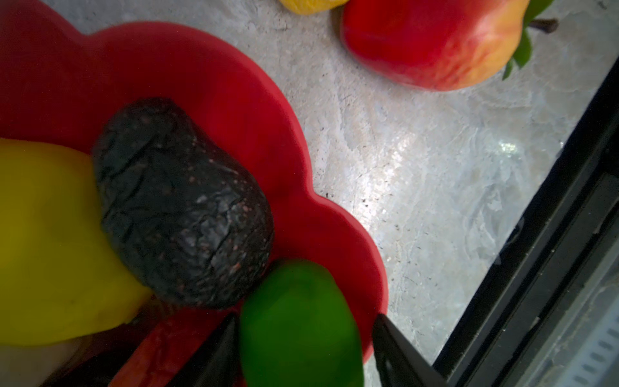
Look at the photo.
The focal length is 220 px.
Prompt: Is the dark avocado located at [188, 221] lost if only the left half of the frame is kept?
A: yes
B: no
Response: B: no

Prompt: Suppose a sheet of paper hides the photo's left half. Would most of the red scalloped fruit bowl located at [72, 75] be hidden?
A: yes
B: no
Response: A: yes

